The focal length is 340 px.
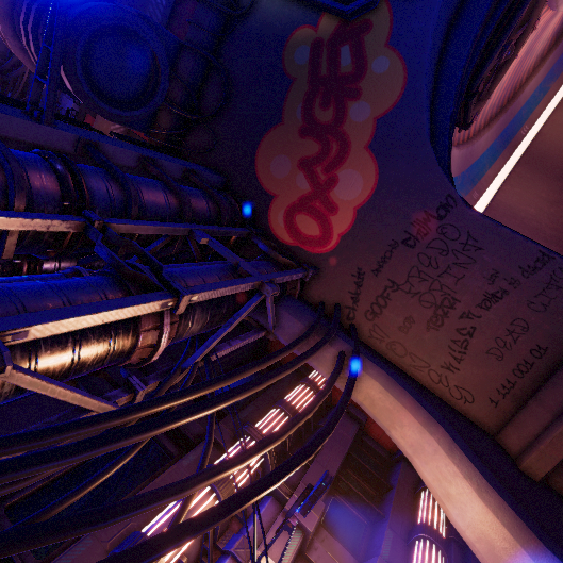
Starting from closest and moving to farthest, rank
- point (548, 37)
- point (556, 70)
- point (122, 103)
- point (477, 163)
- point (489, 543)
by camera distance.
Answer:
point (489, 543) < point (122, 103) < point (477, 163) < point (548, 37) < point (556, 70)

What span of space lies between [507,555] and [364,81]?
1082 cm

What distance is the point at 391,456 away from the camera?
1185 centimetres

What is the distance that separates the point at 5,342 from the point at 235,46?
441 inches

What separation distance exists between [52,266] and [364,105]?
8.62 metres

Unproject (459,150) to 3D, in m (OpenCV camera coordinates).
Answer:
(10.67, -7.85, 19.89)

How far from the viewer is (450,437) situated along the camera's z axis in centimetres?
707

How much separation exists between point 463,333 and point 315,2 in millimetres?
9646

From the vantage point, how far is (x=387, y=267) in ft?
30.9

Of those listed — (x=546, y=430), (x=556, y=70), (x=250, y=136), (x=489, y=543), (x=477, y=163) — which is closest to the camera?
(x=489, y=543)

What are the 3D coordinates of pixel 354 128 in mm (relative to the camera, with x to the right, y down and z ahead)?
(2079, -4315, 9434)

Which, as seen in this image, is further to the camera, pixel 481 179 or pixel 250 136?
pixel 481 179

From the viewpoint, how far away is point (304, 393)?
10.9m

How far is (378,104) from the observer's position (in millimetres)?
9093

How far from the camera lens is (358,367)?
7770 mm

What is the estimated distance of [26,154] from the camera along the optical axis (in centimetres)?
565

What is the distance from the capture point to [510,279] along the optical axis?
8122 millimetres

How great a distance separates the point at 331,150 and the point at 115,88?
238 inches

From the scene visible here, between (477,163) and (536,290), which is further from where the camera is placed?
(477,163)

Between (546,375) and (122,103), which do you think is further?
(122,103)

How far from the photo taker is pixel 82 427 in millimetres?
3605

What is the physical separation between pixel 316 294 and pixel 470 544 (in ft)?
21.7

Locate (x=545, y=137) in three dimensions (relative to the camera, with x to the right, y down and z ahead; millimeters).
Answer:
(26513, -14436, 32964)
